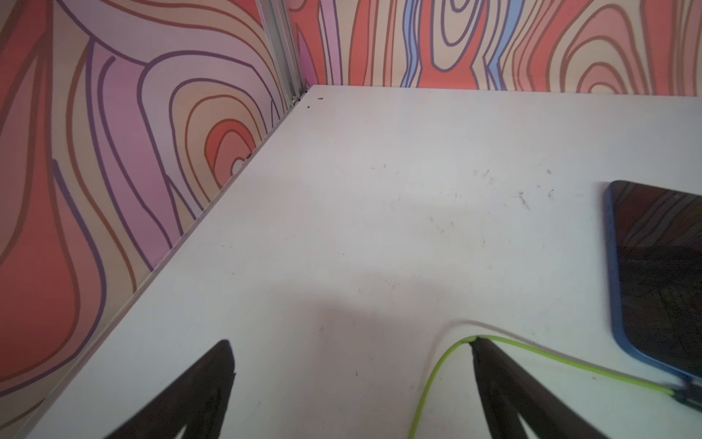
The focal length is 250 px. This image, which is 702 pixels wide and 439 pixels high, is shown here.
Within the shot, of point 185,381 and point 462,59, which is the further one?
point 462,59

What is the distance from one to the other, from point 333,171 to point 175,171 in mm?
187

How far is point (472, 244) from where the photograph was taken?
203 millimetres

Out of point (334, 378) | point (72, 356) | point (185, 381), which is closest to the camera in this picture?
point (185, 381)

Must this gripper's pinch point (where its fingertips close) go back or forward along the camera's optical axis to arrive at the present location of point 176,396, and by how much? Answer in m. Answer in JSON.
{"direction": "back", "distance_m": 0.029}

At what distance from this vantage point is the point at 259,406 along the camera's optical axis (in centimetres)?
15.2

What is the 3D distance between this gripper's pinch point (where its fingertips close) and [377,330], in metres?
0.08

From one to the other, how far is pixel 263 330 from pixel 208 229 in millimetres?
127

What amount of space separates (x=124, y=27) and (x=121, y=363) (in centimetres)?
27.6

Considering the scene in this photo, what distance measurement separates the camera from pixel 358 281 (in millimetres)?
195

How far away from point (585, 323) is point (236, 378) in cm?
23.1

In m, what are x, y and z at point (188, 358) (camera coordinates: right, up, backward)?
(-0.117, -0.095, -0.174)

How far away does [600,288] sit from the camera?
17.0 cm

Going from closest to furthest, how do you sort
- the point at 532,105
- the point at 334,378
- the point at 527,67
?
the point at 334,378 < the point at 532,105 < the point at 527,67

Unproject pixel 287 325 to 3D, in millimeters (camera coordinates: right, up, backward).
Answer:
(-48, -75, -181)

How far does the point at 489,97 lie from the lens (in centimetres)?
34.2

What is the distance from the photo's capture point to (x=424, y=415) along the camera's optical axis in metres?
0.14

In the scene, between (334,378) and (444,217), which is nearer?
(334,378)

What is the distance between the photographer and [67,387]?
17.2 cm

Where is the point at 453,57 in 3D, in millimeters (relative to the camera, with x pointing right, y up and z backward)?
(155, 226, -374)

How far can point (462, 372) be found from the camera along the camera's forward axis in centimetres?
15.0

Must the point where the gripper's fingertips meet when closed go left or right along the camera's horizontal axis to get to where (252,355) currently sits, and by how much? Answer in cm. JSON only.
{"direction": "left", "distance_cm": 7.0}

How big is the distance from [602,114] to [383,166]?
0.27m

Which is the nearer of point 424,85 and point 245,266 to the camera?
point 245,266

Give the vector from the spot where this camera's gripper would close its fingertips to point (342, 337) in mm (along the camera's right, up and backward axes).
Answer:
(-7, -29, -76)

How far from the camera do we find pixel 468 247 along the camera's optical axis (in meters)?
0.20

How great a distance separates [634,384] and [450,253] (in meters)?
0.12
